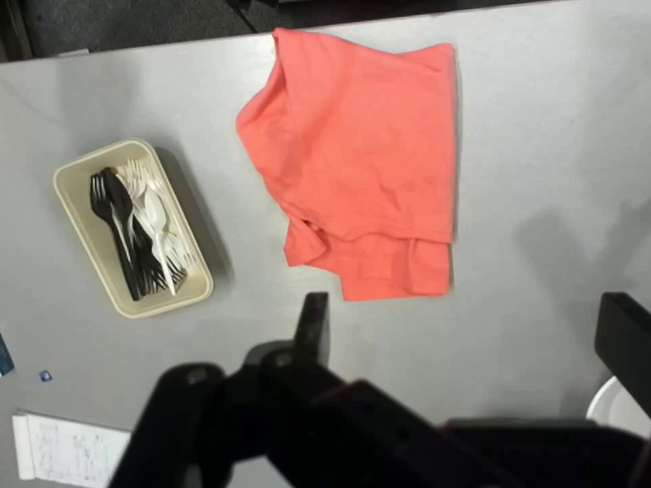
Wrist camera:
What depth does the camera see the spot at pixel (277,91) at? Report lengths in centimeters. 58.8cm.
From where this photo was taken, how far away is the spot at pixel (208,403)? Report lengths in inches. 4.0in.
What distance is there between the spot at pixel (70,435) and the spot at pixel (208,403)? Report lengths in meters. 0.898m.
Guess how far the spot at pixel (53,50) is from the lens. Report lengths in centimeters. 148.0cm.
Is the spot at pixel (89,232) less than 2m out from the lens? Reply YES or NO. YES.
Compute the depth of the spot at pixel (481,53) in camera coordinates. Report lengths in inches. 21.5in.
